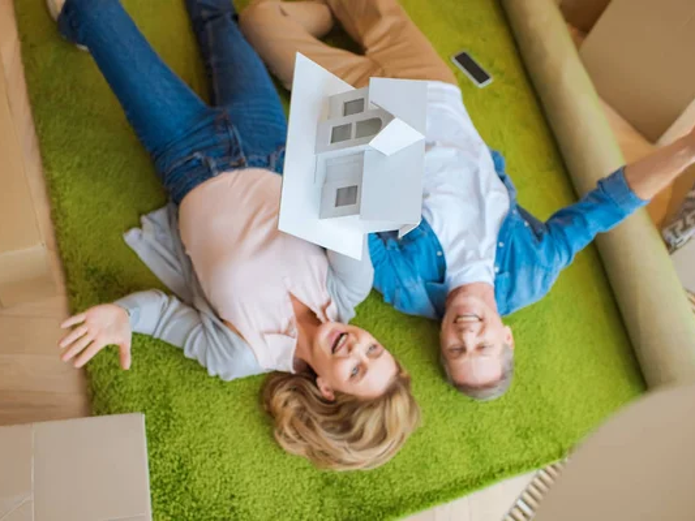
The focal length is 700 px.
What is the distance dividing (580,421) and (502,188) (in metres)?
0.54

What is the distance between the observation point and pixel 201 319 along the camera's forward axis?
4.28 ft

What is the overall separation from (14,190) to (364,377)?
2.13 ft

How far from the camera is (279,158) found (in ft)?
4.45

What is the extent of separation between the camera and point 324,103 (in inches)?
40.2

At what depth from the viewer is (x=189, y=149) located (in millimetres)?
1316

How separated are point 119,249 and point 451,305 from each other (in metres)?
0.67

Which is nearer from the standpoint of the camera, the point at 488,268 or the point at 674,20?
the point at 488,268

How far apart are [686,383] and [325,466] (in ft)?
3.44

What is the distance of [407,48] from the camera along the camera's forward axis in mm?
1601

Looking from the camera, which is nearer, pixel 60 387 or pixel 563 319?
pixel 60 387

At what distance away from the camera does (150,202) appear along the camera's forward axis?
1.44 m

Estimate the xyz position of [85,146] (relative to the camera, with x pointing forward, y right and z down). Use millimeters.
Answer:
(1444, -540, -235)

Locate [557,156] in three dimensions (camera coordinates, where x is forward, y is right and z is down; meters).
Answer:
(1.79, 0.53, -0.26)

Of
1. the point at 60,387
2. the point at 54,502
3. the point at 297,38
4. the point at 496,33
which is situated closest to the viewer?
the point at 54,502

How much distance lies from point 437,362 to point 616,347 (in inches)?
17.5

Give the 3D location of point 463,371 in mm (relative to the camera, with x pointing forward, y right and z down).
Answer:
(1344, 222, 213)

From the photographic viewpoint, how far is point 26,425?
0.99 meters

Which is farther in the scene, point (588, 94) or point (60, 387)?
point (588, 94)

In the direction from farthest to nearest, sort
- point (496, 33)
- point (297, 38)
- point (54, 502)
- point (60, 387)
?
1. point (496, 33)
2. point (297, 38)
3. point (60, 387)
4. point (54, 502)

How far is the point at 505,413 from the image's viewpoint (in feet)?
4.97

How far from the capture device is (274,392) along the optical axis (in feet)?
4.42

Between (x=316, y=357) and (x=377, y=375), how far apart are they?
117mm
